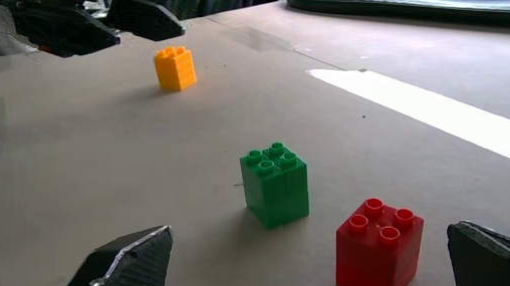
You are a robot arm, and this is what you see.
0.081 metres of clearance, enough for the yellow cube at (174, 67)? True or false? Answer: True
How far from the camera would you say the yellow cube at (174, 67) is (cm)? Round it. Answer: Maybe 43 centimetres.
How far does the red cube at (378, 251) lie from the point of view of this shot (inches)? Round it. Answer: Looks like 7 inches.
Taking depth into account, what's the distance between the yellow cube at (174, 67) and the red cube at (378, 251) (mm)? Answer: approx 346 millimetres
